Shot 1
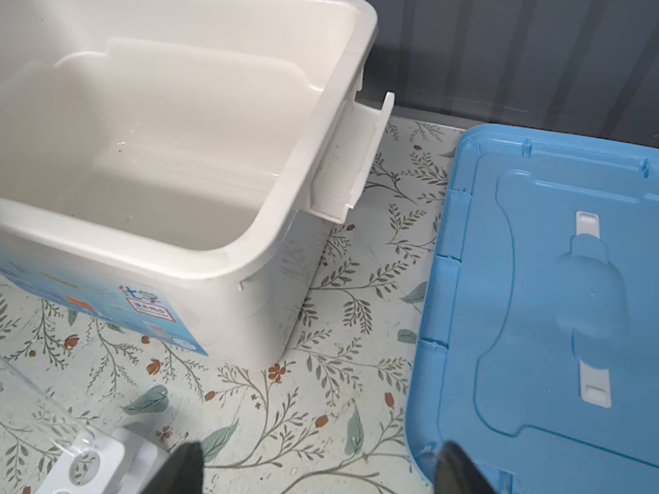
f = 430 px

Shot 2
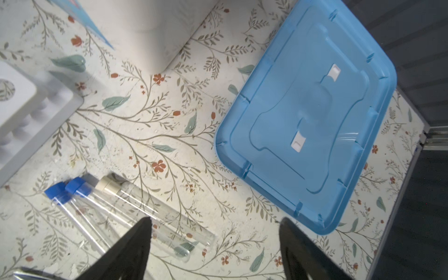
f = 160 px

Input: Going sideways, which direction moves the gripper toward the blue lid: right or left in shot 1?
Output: right
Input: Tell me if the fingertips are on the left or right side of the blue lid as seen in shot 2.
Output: left
